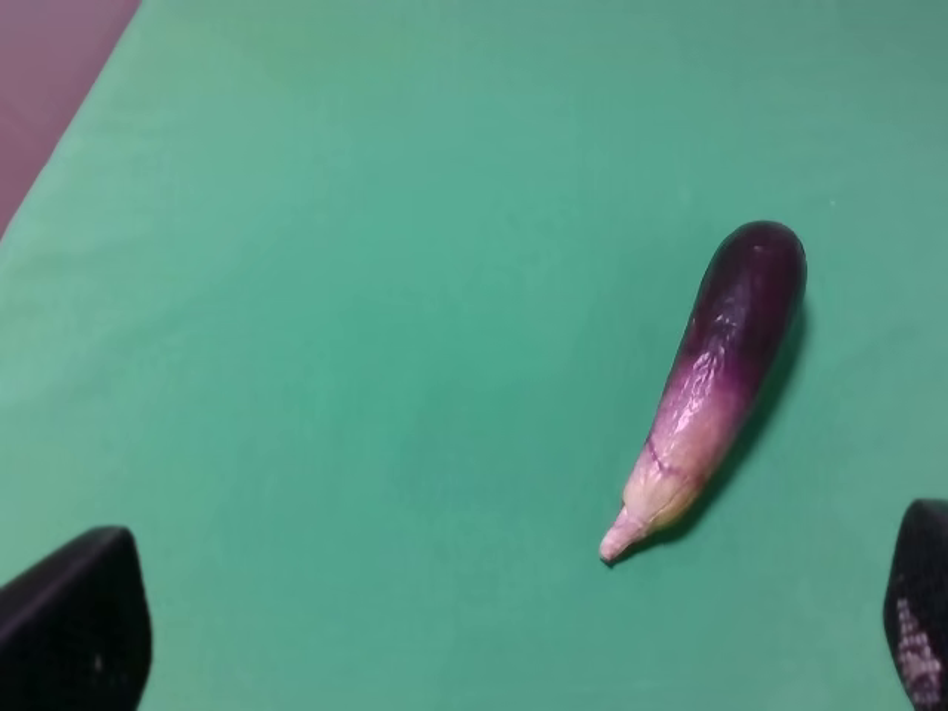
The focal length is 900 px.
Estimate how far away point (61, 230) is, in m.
0.416
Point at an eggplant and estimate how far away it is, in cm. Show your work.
Pixel: (748, 299)
Edge pixels: (666, 381), (747, 415)
Size in the image = √((747 - 666)² + (415 - 381)²) = 88 px
Real size ≈ 3.4 cm
Depth = focal length × real size / size in the image = 900 × 3.4 / 88 = 34.8 cm
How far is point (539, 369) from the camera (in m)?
0.393
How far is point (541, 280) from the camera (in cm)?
41.8
